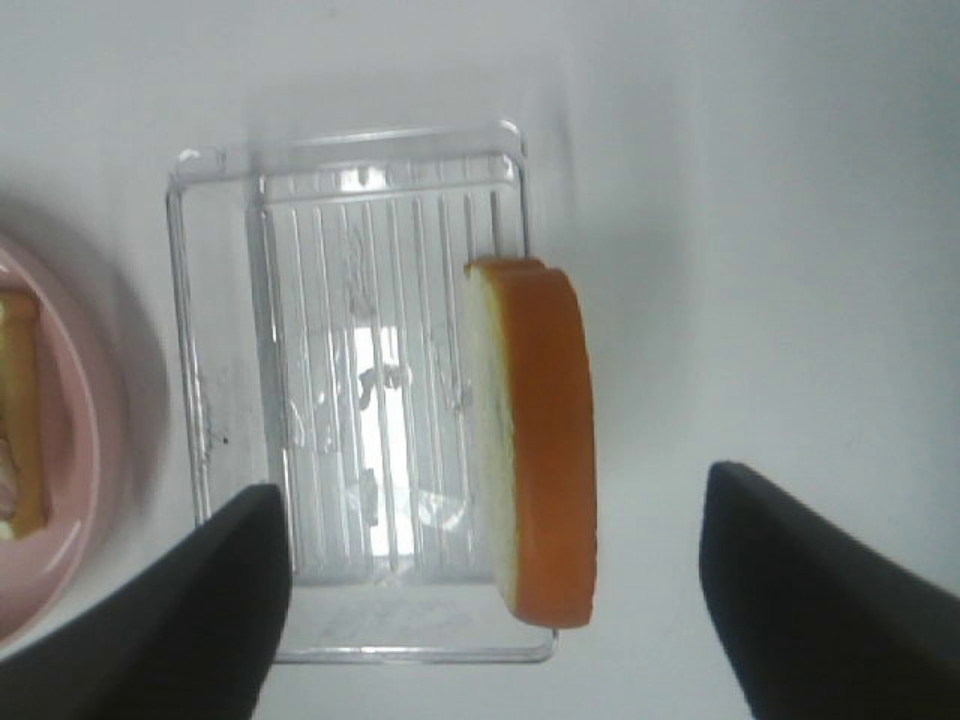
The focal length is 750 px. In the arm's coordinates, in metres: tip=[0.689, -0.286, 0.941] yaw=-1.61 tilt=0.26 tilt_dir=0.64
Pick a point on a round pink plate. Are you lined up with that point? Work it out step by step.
Round pink plate: at (98, 446)
Going straight down, the gripper lands at: (516, 417)
Gap right in the image ≈ -0.175 m
Gap up in the image ≈ -0.047 m
Image right, in the arm's axes = (cos(yaw), sin(yaw)) = (cos(-1.61), sin(-1.61)) = (-0.039, -0.999)
Image up, in the arm's axes = (-sin(yaw), cos(yaw)) = (0.999, -0.039)
Move = gap right × image right + gap up × image up = -0.175 × (-0.039, -0.999) + (-0.047) × (0.999, -0.039) = (-0.040, 0.177) m
New position = tip + move = (0.689, -0.286) + (-0.040, 0.177) = (0.649, -0.109) m
Distance to move = √((-0.040)² + 0.177²) = 0.181 m
Lined up (within 0.02 m)? 0.181 ≥ 0.02, so no
